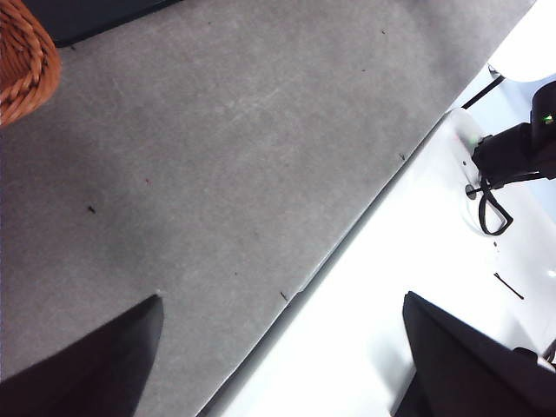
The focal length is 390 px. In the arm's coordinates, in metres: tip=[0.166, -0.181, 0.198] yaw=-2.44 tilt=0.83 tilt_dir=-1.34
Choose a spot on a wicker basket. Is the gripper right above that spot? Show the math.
Wicker basket: at (29, 58)
Spot straight below the gripper: (170, 335)
Error right in the image: about -0.104 m
Error up in the image: about 0.139 m
Image right, in the arm's axes = (cos(yaw), sin(yaw)) = (cos(-2.44), sin(-2.44)) = (-0.764, -0.645)
Image up, in the arm's axes = (-sin(yaw), cos(yaw)) = (0.645, -0.764)
Move = error right * image right + error up * image up = -0.104 * (-0.764, -0.645) + 0.139 * (0.645, -0.764) = (0.169, -0.039) m
New position = tip + move = (0.166, -0.181) + (0.169, -0.039) = (0.335, -0.220) m
Distance to move = sqrt(0.169^2 + (-0.039)^2) = 0.173 m
Lined up (within 0.02 m)? 0.173 >= 0.02, so no
